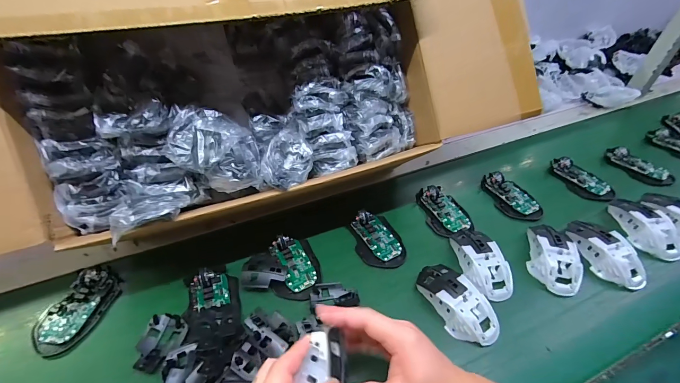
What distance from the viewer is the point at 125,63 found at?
0.390 meters

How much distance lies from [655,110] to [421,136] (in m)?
0.883

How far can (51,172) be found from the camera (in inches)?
13.67

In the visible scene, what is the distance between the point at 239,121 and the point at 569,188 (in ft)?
1.970

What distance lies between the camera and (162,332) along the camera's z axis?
0.394 m

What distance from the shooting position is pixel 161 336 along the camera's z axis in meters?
0.391

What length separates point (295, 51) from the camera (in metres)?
0.428

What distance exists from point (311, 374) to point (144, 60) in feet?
1.395

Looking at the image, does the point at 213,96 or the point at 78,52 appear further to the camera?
the point at 213,96

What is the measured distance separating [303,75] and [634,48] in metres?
1.321

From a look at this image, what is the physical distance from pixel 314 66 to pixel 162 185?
263 millimetres

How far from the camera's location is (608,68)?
0.880 m

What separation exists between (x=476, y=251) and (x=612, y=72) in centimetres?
83.7

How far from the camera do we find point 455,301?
39.0cm

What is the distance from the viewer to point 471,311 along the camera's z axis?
0.385 meters

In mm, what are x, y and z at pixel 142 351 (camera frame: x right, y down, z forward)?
(-237, 193, 374)

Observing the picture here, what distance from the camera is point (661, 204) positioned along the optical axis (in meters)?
0.512

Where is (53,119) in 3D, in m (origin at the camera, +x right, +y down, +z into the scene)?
(-0.320, -0.081, 0.347)

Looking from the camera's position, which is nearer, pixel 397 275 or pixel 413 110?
pixel 397 275

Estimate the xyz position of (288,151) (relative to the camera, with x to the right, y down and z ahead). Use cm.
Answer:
(-6.8, -5.3, 41.3)

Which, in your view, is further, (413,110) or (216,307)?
(413,110)
